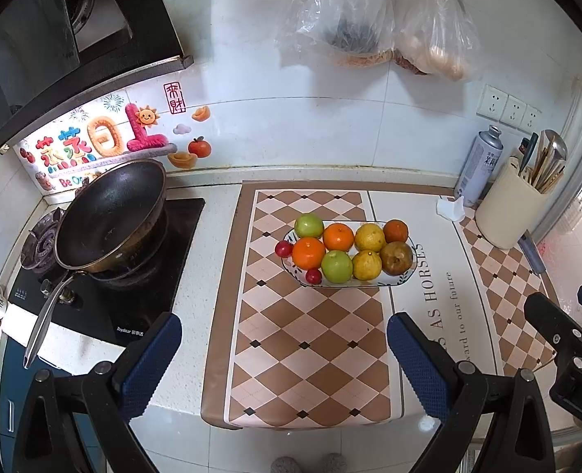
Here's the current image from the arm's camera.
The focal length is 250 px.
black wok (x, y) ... 111,216
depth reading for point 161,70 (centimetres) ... 33.3
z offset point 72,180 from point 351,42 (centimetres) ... 31.7
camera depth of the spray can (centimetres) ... 49.7
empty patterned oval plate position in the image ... no empty patterned oval plate visible
